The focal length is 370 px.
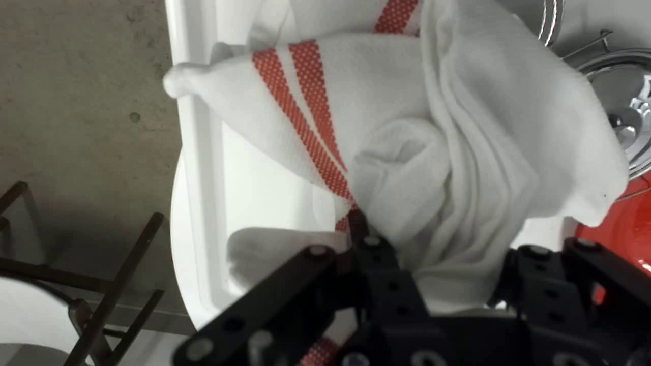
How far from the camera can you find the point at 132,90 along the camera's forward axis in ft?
3.65

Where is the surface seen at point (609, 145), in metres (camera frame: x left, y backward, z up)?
(-0.108, -0.142, 0.014)

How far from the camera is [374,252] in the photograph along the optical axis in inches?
4.57

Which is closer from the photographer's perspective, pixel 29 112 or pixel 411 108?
pixel 411 108

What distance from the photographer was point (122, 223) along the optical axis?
1410 millimetres

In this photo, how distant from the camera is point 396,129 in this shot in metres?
0.14

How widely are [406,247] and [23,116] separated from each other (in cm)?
147.1

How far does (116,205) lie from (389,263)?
1.47 m

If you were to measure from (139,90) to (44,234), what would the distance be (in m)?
0.82

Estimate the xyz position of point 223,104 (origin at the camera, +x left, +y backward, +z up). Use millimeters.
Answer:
(41, -151, 32)

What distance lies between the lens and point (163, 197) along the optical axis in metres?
1.31

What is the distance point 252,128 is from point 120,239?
1.53m

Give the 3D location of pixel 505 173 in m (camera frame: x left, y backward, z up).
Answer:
(-0.062, -0.128, 0.003)

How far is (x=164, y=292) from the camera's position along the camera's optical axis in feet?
5.19

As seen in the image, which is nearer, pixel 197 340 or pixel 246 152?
pixel 197 340

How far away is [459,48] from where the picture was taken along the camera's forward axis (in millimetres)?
131

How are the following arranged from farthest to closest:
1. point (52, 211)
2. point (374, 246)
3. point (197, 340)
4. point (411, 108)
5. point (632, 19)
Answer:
1. point (52, 211)
2. point (632, 19)
3. point (411, 108)
4. point (374, 246)
5. point (197, 340)

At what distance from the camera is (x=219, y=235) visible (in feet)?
1.24

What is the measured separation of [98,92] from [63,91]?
11.4 centimetres

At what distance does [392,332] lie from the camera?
0.255 ft

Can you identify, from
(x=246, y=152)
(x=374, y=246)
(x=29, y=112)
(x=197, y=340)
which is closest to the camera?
(x=197, y=340)

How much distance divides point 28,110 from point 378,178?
143.2 cm

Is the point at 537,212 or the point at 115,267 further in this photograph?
the point at 115,267
